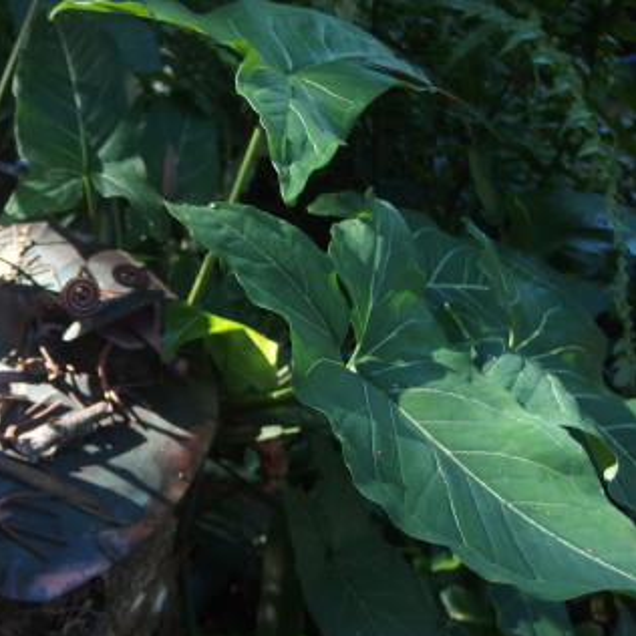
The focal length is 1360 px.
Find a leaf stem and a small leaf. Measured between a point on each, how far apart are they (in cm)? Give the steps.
Leaf stem: at (232, 198), depth ≈ 80.1 cm
Small leaf: at (224, 349), depth ≈ 77.1 cm
Offset in the image plane ≈ 9.0 cm
Depth offset = 80.1 − 77.1 = 3.0 cm
Total distance = √(offset in the image plane² + depth offset²) = √(9.0² + 3.0²) = 9.5 cm
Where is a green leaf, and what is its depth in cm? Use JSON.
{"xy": [77, 123], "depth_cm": 83.3}
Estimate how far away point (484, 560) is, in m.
0.61
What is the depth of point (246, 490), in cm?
92.8
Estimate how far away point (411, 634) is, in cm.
76.9
